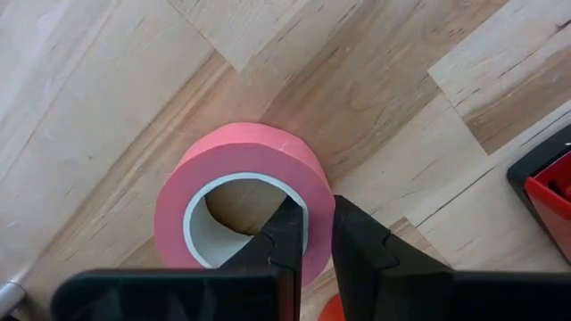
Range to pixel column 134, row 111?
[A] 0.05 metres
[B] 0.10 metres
[B]
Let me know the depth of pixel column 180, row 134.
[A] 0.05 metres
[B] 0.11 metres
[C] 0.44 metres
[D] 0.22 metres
[B]
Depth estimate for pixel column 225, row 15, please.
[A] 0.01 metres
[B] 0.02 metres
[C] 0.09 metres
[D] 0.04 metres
[C]
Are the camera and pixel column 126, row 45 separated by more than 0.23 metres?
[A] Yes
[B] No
[B]
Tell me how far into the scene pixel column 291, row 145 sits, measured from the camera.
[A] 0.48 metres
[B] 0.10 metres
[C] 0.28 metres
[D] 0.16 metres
[B]
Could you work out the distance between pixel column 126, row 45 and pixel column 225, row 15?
0.04 metres
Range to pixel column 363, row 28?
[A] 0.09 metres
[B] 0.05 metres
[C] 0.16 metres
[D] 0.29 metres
[A]
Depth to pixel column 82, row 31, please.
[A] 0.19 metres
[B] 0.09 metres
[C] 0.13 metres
[B]
